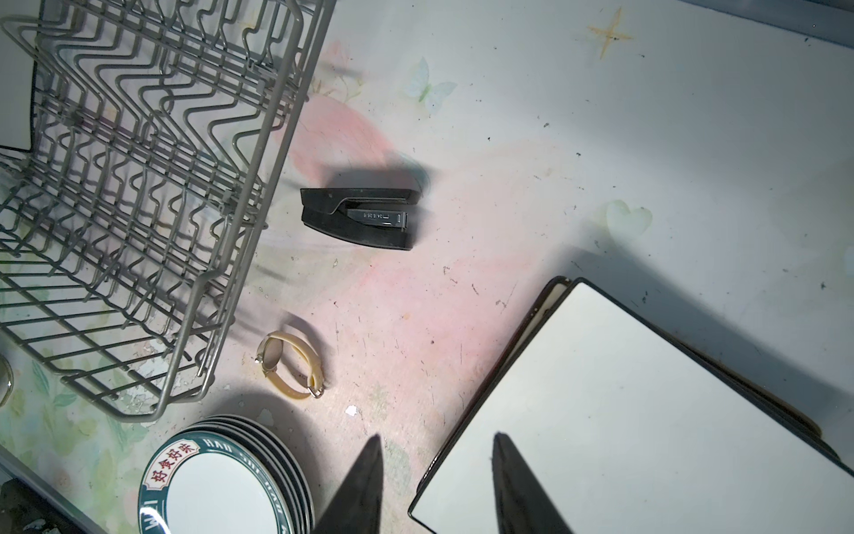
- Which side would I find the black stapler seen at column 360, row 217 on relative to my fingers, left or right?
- left
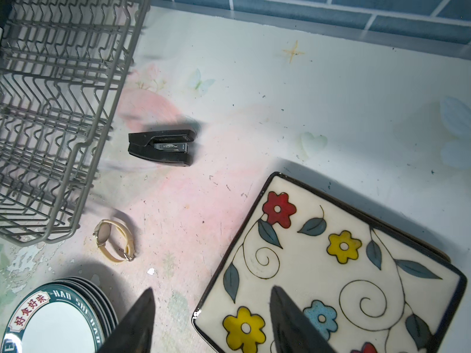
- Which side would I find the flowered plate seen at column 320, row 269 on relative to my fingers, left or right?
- right
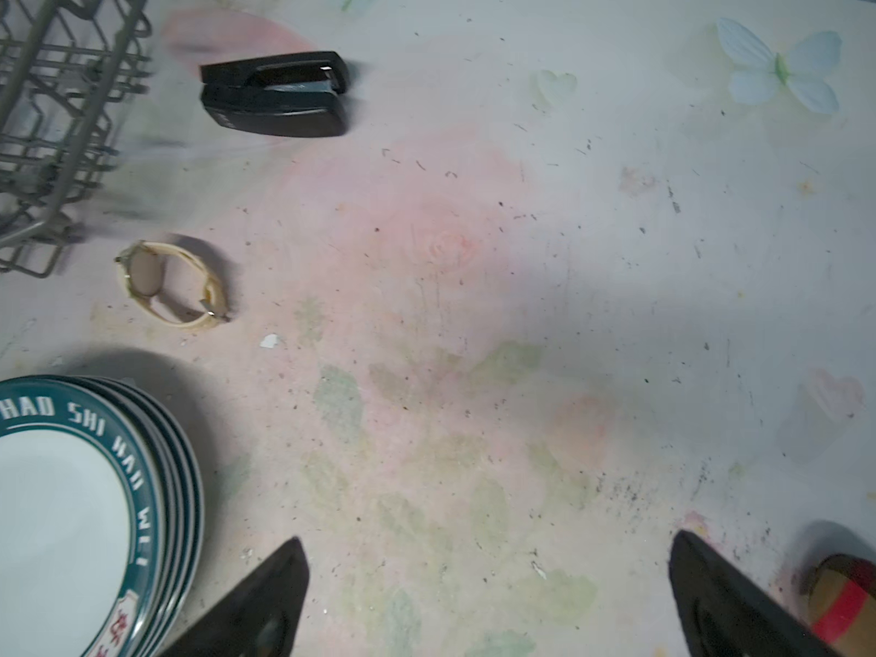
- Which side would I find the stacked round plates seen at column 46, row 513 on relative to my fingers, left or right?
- left
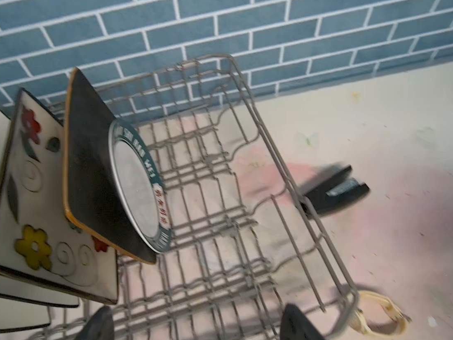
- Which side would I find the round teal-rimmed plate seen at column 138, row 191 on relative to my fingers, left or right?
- left
